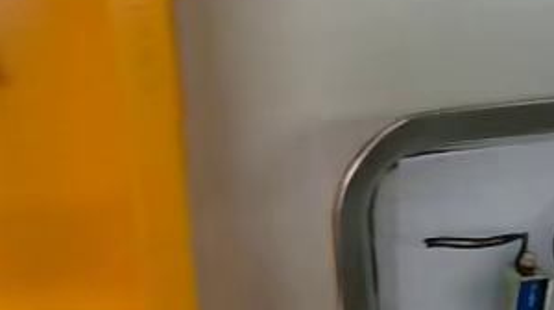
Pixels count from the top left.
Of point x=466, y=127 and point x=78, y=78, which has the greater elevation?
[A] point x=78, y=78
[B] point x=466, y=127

[B] point x=466, y=127

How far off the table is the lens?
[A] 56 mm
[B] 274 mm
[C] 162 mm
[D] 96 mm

[B] 274 mm

